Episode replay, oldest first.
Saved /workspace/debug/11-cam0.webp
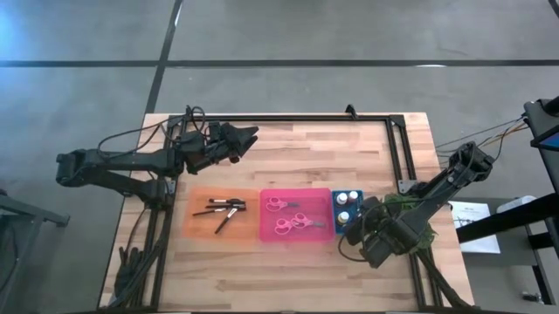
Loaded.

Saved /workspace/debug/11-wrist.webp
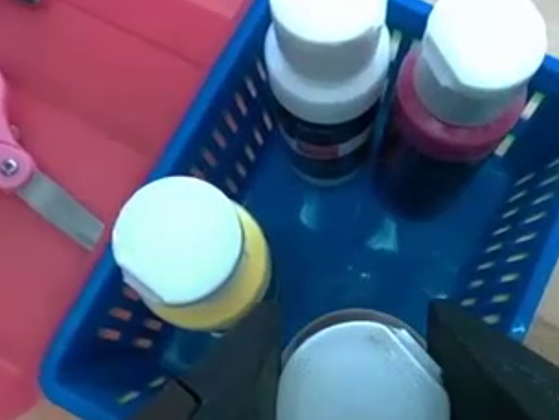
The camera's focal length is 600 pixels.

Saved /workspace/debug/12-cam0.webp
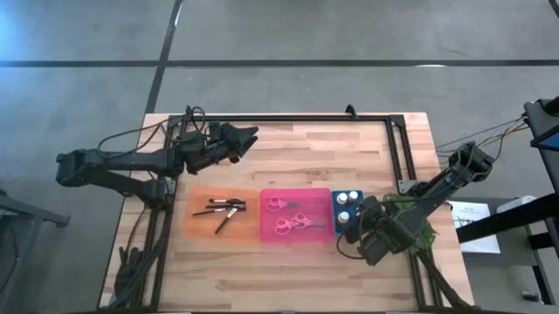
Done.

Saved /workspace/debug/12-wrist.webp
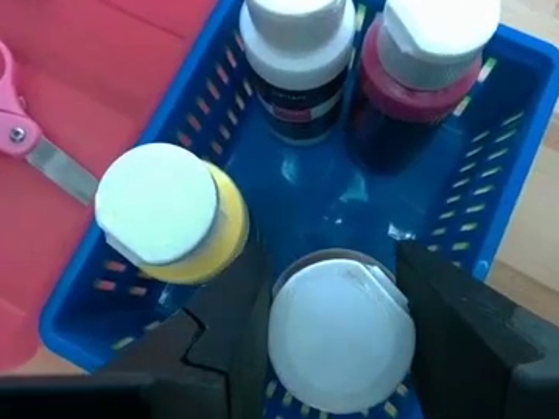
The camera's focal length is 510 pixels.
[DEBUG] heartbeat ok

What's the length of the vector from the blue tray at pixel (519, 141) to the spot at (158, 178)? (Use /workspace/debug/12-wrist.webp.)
About 11.2 centimeters.

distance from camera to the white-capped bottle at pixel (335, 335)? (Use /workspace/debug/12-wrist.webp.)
About 9.1 centimeters.

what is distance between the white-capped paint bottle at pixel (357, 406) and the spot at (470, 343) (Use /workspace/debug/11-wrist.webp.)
About 1.9 centimeters.

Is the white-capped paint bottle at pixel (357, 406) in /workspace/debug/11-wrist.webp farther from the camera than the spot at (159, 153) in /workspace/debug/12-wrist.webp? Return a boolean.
False

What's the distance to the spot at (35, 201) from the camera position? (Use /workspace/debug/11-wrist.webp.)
About 23.7 centimeters.

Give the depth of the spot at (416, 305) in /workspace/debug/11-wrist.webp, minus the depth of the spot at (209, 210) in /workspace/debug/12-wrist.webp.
10.8 centimeters.

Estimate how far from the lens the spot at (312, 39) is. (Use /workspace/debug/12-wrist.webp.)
About 12.8 centimeters.

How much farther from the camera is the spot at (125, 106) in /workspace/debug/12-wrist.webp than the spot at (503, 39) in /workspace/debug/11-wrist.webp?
10.3 centimeters.

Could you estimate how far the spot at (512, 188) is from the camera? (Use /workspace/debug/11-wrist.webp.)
About 21.6 centimeters.

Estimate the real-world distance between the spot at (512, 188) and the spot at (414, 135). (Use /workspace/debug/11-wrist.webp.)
About 8.0 centimeters.

